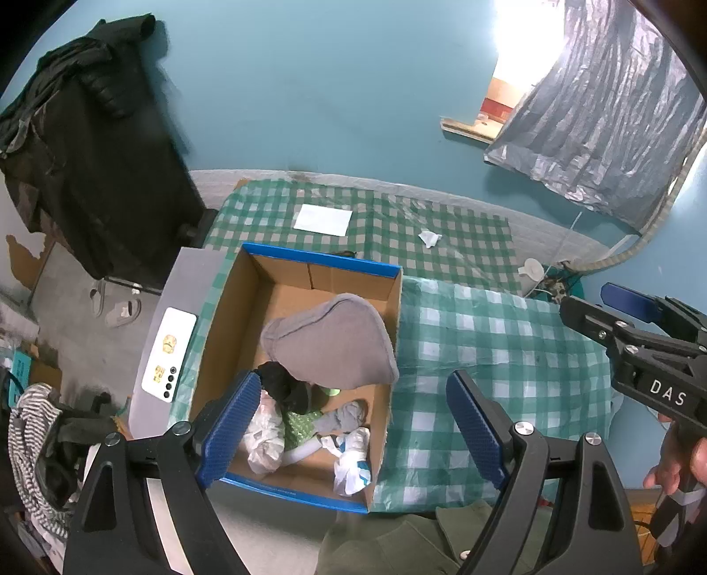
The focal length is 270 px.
1. From the camera's viewpoint, is point (519, 260) closer in than point (437, 372)? Answer yes or no.
no
2. What is the depth value of point (292, 386) (mm)? No need to be exact. Don't use digits.
three hundred thirty-eight millimetres
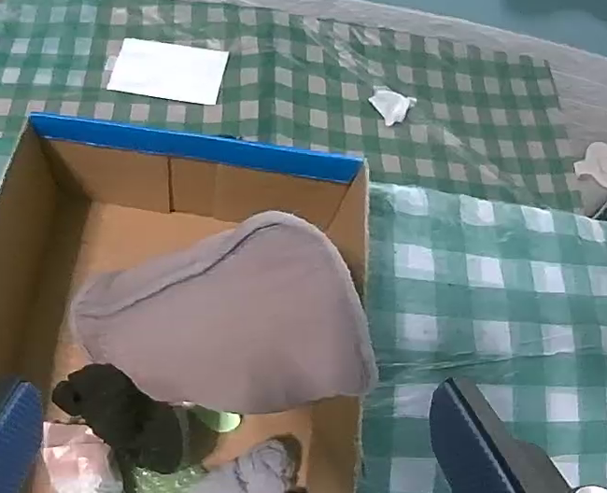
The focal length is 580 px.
3. From the camera's viewpoint, is point (529, 239) closer in than point (398, 367)? Answer yes or no.
no
4. What is the depth value of point (314, 295) (mm)? No need to be exact. Don't use digits.
two hundred seventy-six millimetres
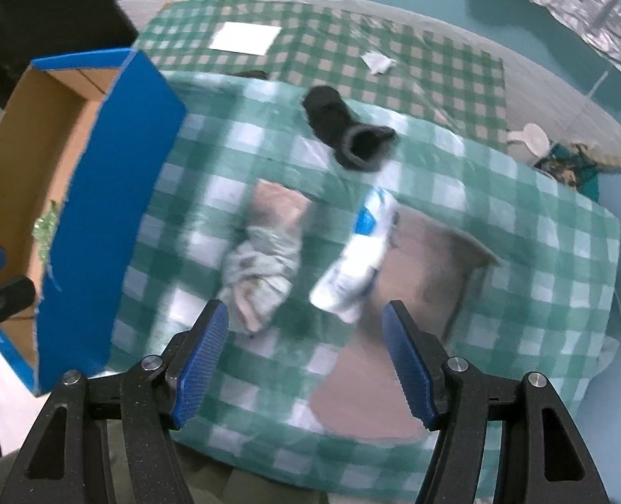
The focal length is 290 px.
5. From the camera's viewpoint, is point (233, 13) closer in than point (478, 294)? Answer yes or no.
no
6. What is the depth value of point (318, 6) (mm)? No need to be exact. Don't use digits.
six hundred twenty-one millimetres
